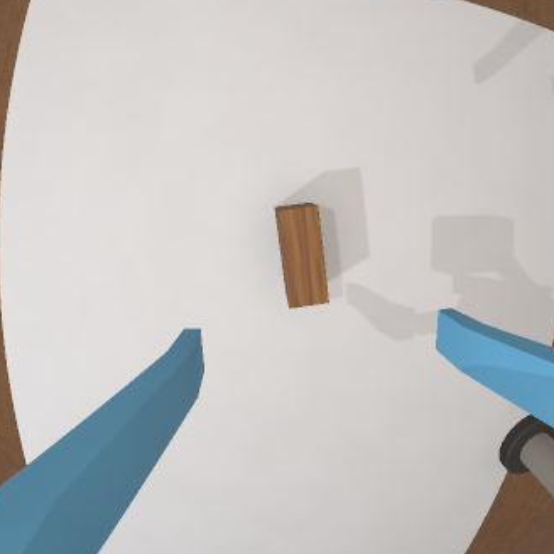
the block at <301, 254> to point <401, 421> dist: 234 mm
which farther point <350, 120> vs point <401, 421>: point <401, 421>
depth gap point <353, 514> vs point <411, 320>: 61 mm
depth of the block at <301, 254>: 299 mm
